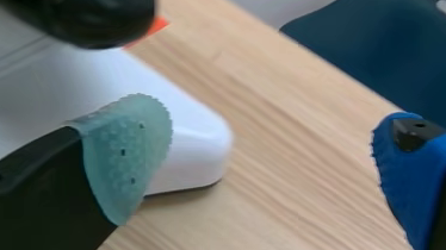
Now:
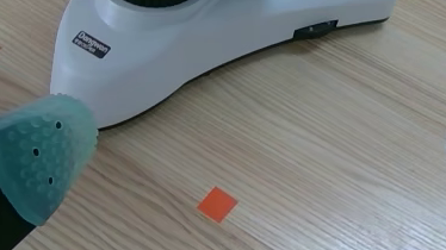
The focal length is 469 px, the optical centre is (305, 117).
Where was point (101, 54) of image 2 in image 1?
out of view
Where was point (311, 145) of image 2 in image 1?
out of view
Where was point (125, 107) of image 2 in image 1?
out of view
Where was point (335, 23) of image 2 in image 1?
hidden
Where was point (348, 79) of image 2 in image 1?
out of view
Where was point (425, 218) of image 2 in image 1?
out of view
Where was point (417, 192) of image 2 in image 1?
out of view
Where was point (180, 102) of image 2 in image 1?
out of view
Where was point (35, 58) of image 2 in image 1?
out of view
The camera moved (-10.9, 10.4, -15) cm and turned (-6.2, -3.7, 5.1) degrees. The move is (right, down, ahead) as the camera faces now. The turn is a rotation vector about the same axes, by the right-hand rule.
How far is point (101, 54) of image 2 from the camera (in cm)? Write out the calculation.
Same point in image 1: out of view, so can't triangulate
Depth ≈ 29.2 cm
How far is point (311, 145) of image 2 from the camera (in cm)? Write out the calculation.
Same point in image 1: out of view, so can't triangulate
Depth ≈ 34.9 cm
